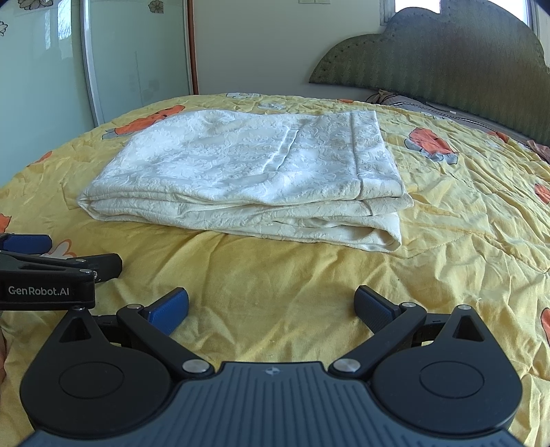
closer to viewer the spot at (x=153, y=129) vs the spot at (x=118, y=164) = the spot at (x=118, y=164)
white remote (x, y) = not in frame
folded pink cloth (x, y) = not in this picture
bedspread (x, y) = (x=464, y=224)
